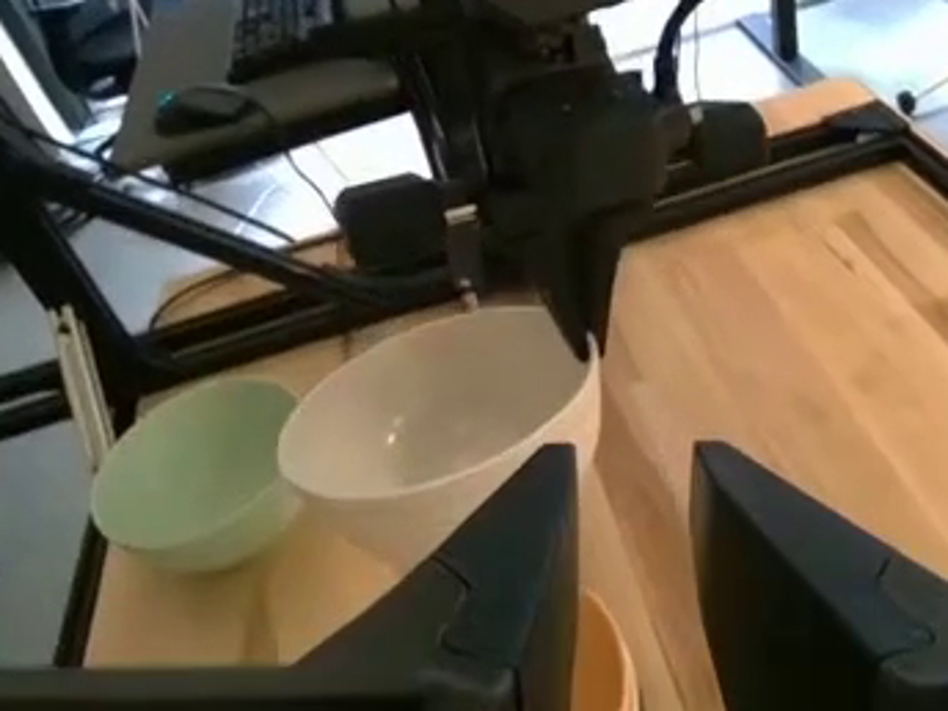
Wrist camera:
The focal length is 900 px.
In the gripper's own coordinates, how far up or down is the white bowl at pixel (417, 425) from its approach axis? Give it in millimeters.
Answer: Down 152 millimeters
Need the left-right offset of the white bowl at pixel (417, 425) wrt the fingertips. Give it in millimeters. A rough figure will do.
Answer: Left 83 millimeters
